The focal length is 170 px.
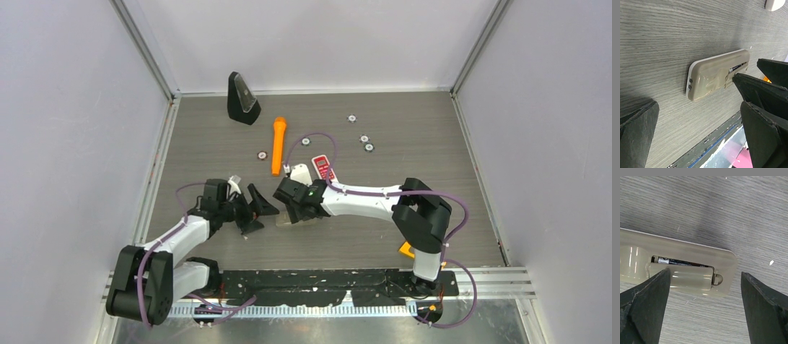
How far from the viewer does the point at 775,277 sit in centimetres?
18.8

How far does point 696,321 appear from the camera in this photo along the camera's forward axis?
20.5 centimetres

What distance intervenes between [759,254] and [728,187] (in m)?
0.074

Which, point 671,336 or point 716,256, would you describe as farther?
point 671,336

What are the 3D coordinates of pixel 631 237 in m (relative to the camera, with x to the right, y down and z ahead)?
(-0.062, -0.019, 0.148)

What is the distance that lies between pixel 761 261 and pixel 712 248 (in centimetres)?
5.8

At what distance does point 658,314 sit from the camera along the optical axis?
0.119 meters

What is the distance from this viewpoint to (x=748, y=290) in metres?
0.121

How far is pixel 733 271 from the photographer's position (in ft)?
0.527

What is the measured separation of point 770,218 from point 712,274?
0.078m

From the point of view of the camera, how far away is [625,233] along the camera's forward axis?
148 millimetres

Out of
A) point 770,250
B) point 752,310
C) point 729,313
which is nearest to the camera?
point 752,310

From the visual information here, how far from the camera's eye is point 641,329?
9.0 cm

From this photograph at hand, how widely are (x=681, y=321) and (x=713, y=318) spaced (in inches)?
1.48

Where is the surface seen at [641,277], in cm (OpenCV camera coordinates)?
(-5.6, 1.6, 15.6)

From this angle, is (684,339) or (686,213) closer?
(686,213)

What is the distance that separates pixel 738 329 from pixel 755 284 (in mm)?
124

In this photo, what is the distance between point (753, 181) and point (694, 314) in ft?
0.502

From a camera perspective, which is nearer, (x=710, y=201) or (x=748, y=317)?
(x=748, y=317)

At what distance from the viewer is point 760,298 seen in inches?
3.74

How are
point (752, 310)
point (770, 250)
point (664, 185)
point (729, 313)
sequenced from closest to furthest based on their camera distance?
point (752, 310) < point (664, 185) < point (770, 250) < point (729, 313)

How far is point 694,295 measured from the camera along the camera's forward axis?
0.192 meters

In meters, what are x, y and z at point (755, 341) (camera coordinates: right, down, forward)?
(0.031, 0.049, 0.105)
